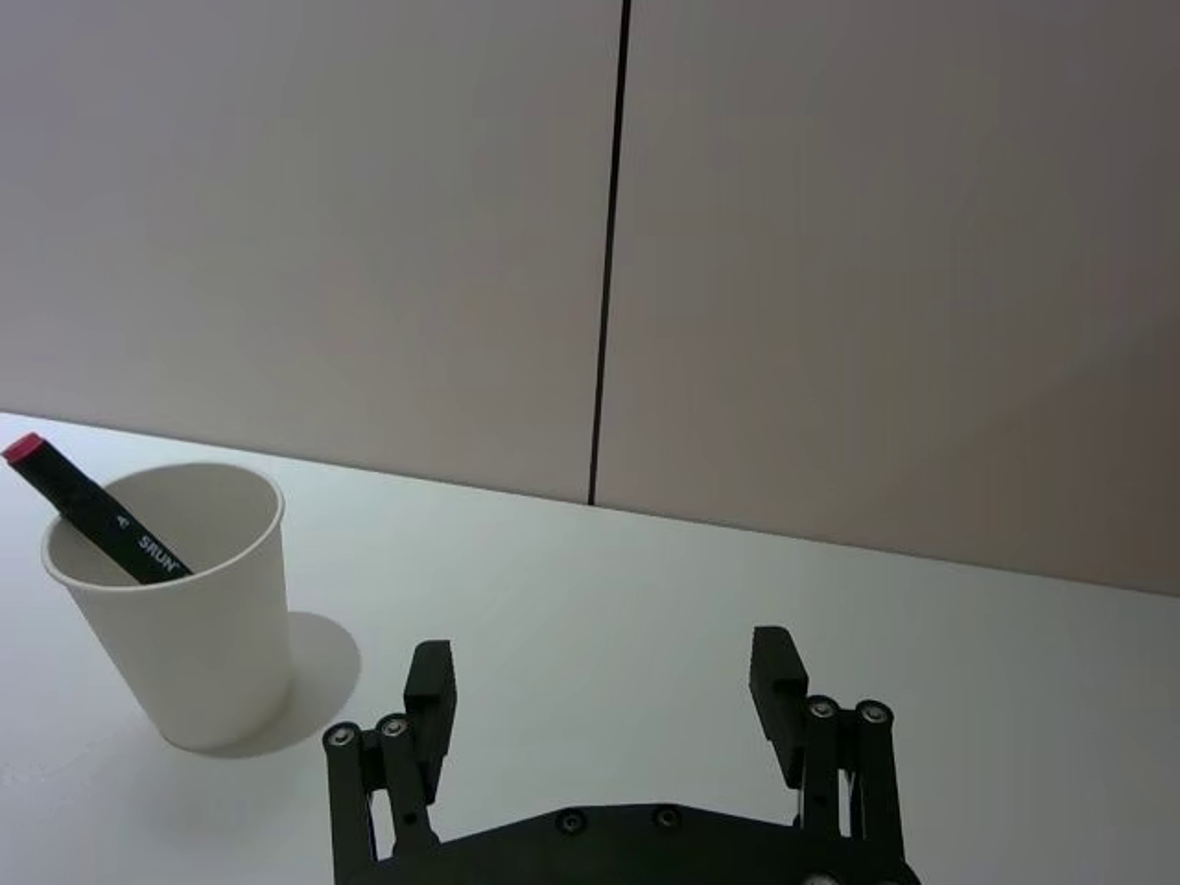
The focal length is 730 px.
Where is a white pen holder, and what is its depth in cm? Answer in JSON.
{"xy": [176, 601], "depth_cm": 30.6}
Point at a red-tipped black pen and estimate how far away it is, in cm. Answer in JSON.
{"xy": [94, 507], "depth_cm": 32.3}
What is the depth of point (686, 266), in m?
0.461
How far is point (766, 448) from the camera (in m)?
0.514
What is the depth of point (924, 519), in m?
0.519
